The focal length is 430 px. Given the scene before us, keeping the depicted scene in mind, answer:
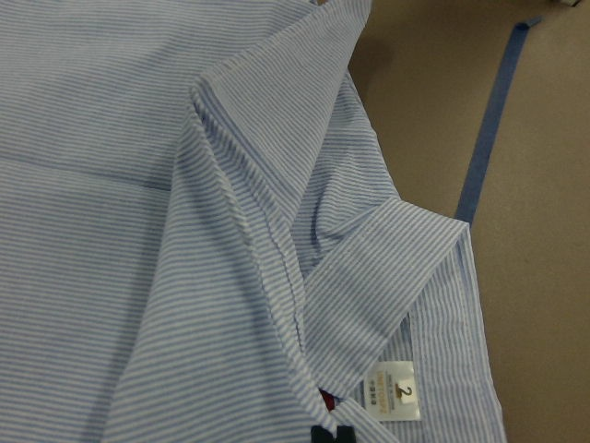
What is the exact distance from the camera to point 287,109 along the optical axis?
218 millimetres

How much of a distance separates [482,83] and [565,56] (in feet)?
0.208

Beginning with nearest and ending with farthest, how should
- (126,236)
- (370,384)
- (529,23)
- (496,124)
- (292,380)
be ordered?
(292,380), (370,384), (126,236), (496,124), (529,23)

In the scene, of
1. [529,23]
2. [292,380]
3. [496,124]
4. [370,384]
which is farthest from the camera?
[529,23]

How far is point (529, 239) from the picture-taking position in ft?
0.754

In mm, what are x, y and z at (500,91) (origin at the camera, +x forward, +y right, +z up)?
(266, 127, 80)

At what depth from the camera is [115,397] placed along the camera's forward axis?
16.9cm

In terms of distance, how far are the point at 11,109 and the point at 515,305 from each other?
0.984ft

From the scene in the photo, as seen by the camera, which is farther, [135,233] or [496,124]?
[496,124]

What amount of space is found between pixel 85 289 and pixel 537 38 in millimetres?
315

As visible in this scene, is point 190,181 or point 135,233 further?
point 135,233

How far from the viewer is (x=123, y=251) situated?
0.220 m

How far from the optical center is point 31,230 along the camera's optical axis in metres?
0.220

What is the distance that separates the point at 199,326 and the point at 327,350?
62mm

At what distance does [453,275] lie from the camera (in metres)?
0.222

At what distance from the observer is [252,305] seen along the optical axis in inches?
7.37

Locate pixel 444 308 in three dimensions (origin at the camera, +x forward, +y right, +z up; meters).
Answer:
(0.213, 0.074, -0.044)

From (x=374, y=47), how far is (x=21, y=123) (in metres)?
0.219

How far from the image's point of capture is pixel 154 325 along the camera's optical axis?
0.178 m

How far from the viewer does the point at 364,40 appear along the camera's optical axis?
279 mm

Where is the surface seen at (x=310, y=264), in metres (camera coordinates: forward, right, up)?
(0.222, 0.007, -0.023)
